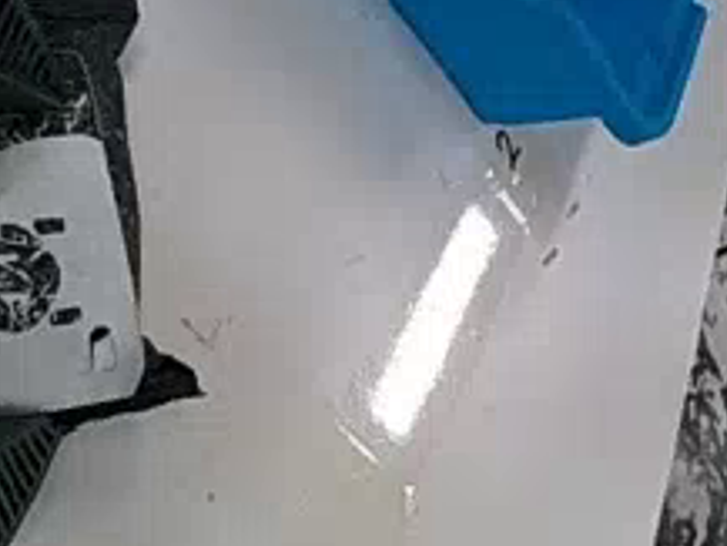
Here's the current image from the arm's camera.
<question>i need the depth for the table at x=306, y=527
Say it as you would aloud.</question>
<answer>twenty-three centimetres</answer>
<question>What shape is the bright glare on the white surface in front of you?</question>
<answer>A long, narrow strip</answer>
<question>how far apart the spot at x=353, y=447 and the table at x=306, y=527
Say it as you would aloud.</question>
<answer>three centimetres</answer>
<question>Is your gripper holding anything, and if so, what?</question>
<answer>No, nothing visible</answer>
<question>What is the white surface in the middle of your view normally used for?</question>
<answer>Putting things on</answer>
